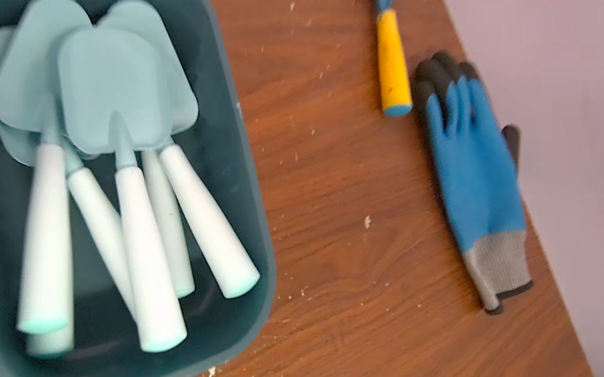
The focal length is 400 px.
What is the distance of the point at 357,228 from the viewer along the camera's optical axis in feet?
1.240

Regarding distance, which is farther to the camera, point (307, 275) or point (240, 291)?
point (307, 275)

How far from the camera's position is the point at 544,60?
20.81 inches

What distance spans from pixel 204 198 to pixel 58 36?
134 millimetres

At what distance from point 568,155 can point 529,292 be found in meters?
0.156

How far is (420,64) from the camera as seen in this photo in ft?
1.467

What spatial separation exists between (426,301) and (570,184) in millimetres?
252

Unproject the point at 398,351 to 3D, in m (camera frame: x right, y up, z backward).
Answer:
(0.076, -0.130, -0.389)

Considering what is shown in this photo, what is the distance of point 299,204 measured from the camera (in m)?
0.345

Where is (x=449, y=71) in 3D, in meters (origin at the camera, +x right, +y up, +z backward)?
(0.143, 0.113, -0.446)

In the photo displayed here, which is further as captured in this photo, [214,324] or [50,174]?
[214,324]

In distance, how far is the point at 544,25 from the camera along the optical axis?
0.518 m

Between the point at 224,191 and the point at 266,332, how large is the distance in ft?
0.359

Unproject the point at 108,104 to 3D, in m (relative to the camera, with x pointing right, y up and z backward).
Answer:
(-0.120, 0.048, -0.223)

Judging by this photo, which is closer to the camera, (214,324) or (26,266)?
(26,266)

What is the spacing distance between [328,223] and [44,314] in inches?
9.31

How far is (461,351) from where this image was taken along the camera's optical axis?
0.433 m

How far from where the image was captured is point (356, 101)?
39.4 cm

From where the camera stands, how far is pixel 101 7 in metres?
0.244

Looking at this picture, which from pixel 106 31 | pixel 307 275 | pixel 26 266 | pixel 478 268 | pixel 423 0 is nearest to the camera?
pixel 26 266

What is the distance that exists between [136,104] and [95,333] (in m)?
0.137

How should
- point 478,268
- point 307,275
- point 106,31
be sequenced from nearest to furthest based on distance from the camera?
point 106,31 < point 307,275 < point 478,268

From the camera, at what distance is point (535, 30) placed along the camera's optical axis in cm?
52.5
